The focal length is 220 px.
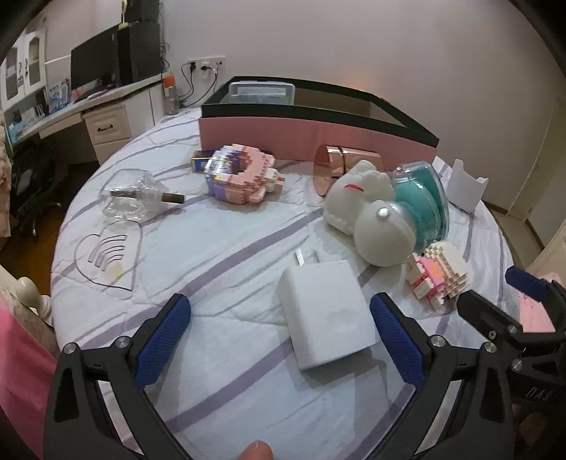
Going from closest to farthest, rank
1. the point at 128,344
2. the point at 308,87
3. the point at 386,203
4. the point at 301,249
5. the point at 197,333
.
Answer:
the point at 128,344, the point at 197,333, the point at 386,203, the point at 301,249, the point at 308,87

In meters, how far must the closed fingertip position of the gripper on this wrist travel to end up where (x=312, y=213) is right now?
0.066

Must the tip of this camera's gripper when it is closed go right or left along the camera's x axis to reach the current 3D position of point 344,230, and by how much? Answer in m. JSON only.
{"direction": "right", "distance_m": 0.047}

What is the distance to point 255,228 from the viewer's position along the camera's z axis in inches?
5.85

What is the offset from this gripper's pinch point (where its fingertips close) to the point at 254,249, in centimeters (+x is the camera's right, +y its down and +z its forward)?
(-1.4, -2.5, 0.6)

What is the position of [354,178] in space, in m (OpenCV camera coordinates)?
(0.050, -0.036, 0.133)

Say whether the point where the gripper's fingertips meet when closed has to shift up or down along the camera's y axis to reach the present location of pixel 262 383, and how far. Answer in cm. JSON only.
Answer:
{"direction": "down", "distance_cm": 3.4}

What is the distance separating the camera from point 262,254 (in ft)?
0.439

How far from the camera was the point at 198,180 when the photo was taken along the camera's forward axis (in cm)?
18.2

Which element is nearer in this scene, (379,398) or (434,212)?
(379,398)

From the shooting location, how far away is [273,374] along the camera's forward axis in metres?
0.086

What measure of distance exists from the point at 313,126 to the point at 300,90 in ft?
0.762

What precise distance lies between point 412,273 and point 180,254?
150 millimetres

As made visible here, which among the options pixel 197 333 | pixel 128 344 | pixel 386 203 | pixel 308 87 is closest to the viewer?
pixel 128 344

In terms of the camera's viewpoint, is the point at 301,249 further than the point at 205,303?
Yes

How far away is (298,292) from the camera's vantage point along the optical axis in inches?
3.90

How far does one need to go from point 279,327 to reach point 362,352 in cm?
4.6

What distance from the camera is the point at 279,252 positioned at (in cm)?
13.7

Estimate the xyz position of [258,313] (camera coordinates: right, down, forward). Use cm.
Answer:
(-1.0, 4.1, 10.7)

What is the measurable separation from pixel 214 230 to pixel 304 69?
1338 millimetres

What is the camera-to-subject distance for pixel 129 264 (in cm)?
11.7

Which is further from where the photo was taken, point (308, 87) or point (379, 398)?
point (308, 87)

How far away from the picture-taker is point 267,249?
0.451ft

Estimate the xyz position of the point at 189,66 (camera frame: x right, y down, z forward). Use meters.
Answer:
(-0.548, -1.033, 0.974)

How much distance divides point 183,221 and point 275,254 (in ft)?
0.231

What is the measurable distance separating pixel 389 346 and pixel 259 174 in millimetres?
141

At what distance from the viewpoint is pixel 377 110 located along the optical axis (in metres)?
0.338
